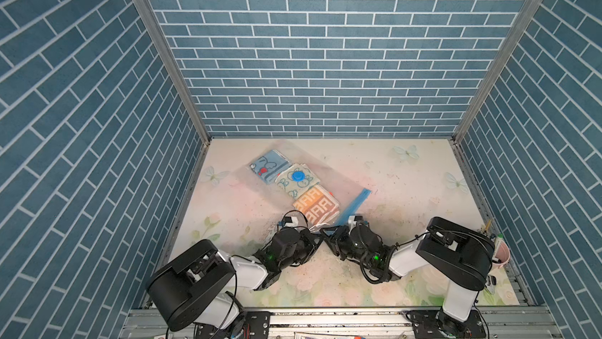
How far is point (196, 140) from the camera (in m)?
1.208
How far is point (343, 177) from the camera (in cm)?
110.1
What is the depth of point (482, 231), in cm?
76.3
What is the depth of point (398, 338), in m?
0.736
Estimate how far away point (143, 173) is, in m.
0.838
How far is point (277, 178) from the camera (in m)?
1.062
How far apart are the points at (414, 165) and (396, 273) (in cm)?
59.2
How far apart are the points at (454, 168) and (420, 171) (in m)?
0.161
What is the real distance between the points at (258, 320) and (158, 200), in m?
0.529
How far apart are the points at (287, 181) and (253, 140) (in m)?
0.319
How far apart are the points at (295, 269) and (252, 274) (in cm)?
28.9
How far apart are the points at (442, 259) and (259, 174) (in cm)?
76.4
